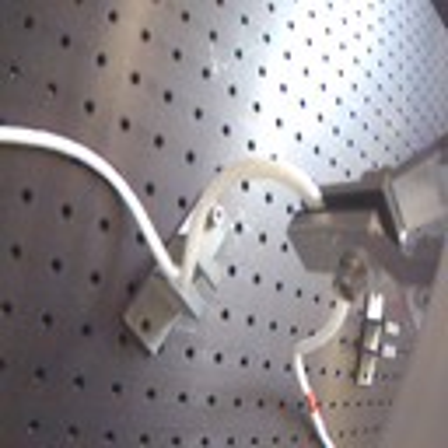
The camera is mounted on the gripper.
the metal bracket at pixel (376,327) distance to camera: 0.38 meters
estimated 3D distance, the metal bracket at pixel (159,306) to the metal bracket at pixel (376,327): 0.26 meters
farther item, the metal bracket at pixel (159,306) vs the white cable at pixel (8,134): the metal bracket
